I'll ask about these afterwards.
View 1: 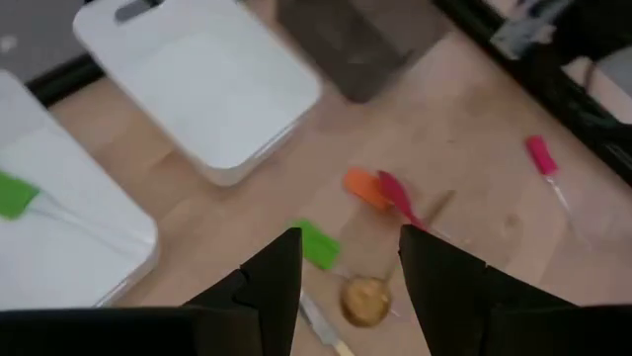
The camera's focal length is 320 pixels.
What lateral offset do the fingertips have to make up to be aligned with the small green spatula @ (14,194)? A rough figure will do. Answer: 28 cm left, approximately.
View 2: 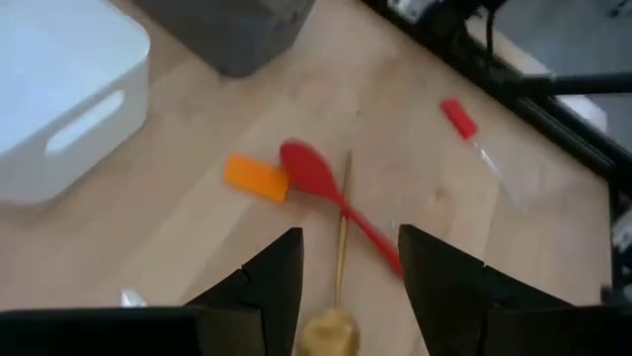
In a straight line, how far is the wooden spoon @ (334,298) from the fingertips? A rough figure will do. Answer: 18 cm from the fingertips.
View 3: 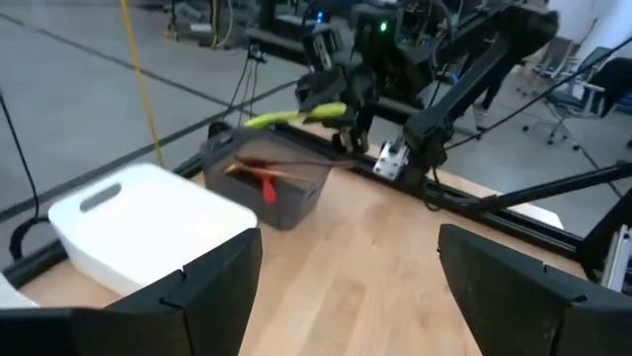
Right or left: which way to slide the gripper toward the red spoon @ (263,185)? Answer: Left.
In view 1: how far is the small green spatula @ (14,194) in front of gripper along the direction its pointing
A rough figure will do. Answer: Roughly 16 cm ahead of the tips.
